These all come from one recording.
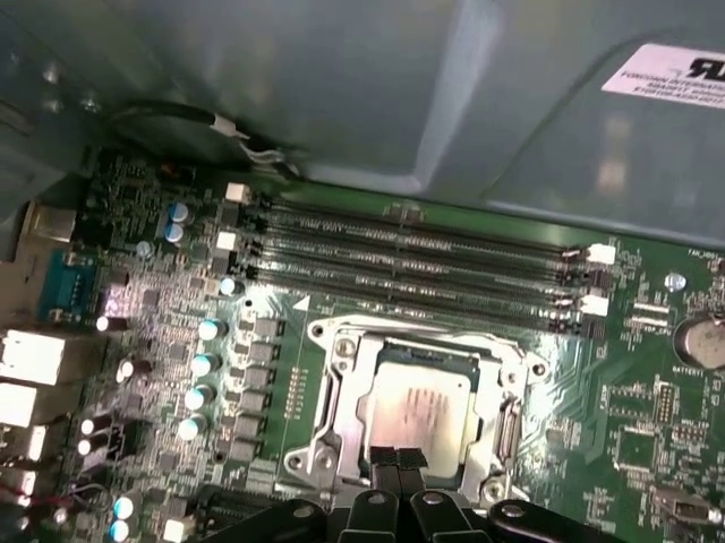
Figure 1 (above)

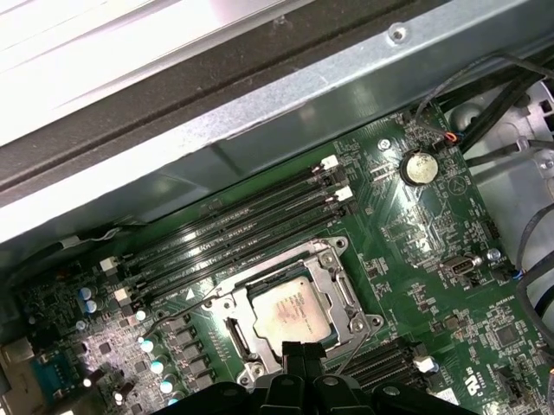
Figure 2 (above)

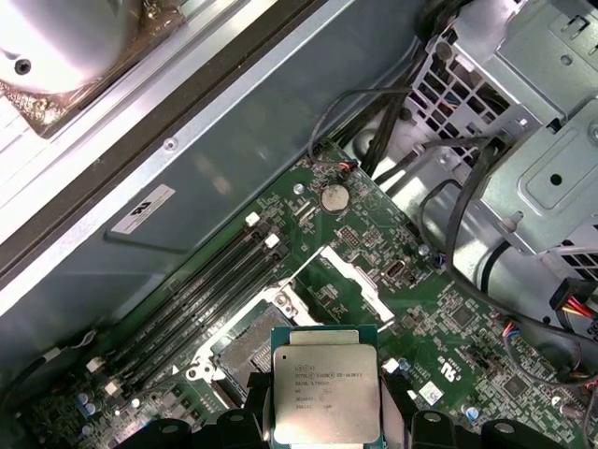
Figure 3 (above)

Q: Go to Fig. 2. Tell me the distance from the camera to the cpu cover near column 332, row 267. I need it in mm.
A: That's 217 mm.
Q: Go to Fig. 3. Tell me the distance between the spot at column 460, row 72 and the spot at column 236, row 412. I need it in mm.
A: I get 210 mm.
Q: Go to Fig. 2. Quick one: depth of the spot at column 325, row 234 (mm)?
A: The depth is 221 mm.
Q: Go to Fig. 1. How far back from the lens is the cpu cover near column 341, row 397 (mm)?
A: 184 mm from the camera.
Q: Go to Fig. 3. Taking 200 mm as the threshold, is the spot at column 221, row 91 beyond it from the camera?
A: No
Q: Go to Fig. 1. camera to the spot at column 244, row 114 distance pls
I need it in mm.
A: That's 149 mm.
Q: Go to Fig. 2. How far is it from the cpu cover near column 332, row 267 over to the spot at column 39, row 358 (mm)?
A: 197 mm or so.
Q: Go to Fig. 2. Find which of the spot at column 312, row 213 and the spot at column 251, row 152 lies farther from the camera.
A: The spot at column 312, row 213 is further away.
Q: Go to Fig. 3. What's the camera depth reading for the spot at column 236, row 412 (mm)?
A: Roughly 112 mm.
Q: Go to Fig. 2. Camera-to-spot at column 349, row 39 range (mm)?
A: Its depth is about 73 mm.
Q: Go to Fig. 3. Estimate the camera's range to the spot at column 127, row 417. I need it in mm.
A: It's about 261 mm away.
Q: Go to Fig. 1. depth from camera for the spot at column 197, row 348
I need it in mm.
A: The camera is 192 mm from the spot at column 197, row 348.
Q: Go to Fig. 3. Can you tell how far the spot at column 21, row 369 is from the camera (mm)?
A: The depth is 210 mm.
